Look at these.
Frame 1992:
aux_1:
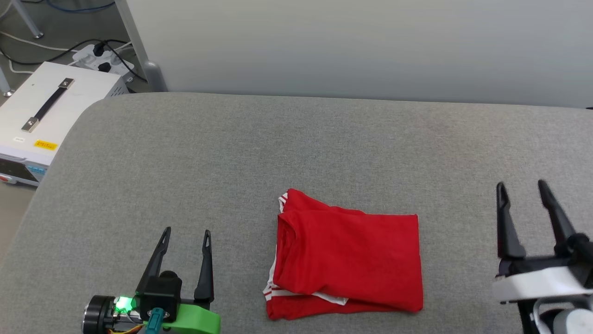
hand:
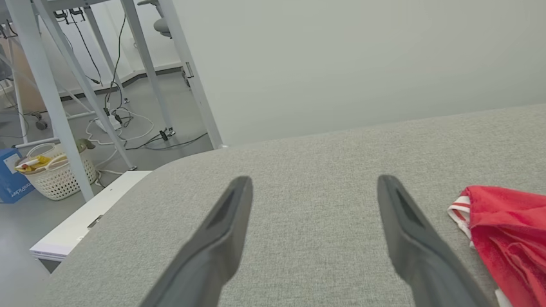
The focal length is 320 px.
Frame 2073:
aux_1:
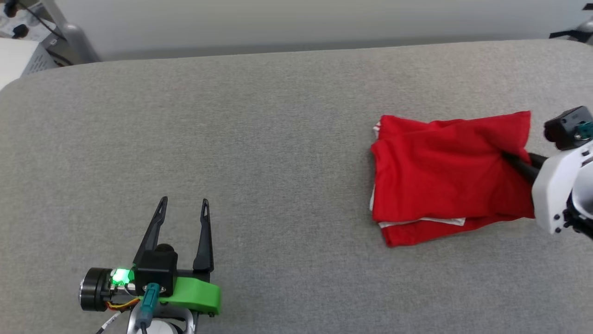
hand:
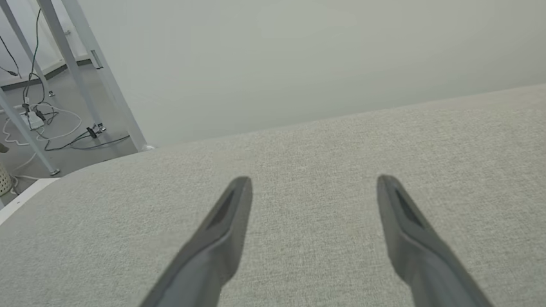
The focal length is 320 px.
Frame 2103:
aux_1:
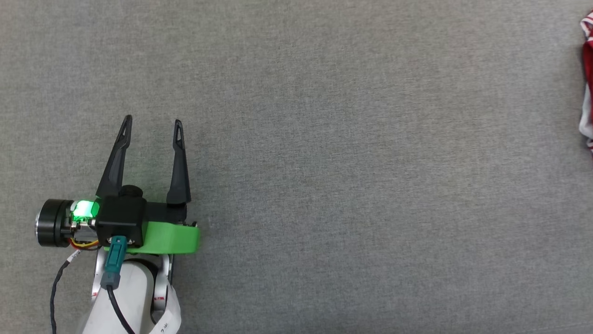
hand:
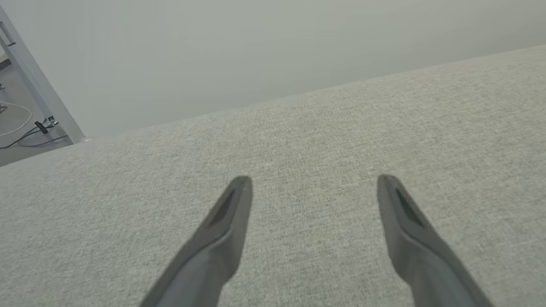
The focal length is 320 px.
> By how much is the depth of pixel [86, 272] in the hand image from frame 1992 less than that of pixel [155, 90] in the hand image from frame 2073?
0.319 metres
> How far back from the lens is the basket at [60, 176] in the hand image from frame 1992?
1.332 metres
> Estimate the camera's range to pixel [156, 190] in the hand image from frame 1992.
0.460 metres
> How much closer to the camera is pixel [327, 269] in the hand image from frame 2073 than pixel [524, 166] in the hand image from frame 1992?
0.079 metres
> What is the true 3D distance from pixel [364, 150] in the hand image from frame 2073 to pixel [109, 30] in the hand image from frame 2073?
0.529 metres
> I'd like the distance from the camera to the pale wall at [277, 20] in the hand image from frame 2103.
0.481 metres
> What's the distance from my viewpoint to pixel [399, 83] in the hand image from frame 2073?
0.610 metres
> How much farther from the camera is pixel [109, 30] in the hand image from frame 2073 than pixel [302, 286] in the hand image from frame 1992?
0.357 metres
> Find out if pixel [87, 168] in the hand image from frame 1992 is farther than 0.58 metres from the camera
yes
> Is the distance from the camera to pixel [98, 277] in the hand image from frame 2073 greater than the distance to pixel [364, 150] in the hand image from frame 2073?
no
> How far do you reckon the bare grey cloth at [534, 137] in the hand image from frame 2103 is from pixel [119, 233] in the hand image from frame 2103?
0.247 metres
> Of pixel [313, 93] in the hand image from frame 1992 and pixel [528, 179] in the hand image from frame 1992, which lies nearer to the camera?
pixel [528, 179] in the hand image from frame 1992
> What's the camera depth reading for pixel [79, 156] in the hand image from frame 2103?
0.295 metres
